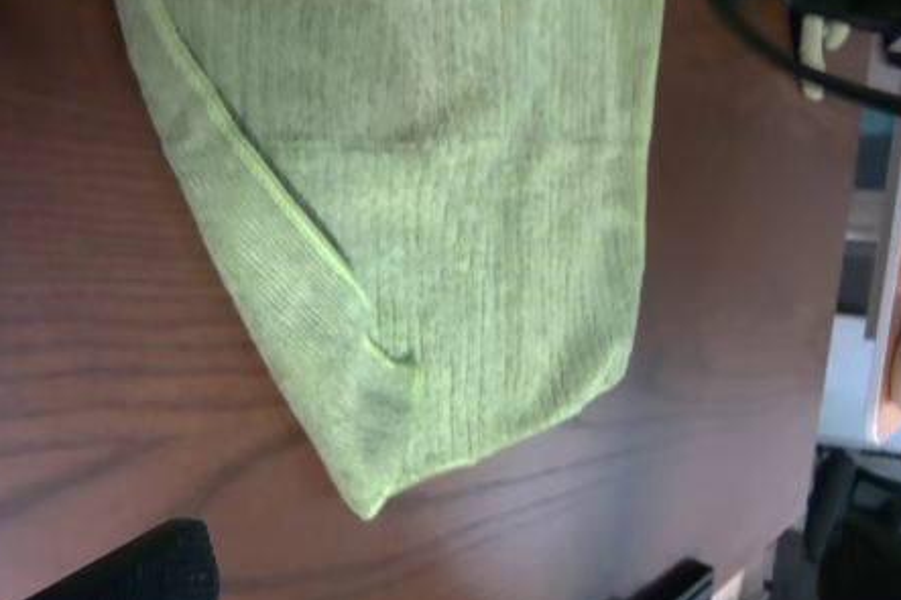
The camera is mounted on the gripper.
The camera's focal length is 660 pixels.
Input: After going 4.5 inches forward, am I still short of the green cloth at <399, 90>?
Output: Yes
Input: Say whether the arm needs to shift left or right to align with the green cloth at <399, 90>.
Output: Left
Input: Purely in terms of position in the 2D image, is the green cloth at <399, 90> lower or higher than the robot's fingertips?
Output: Higher
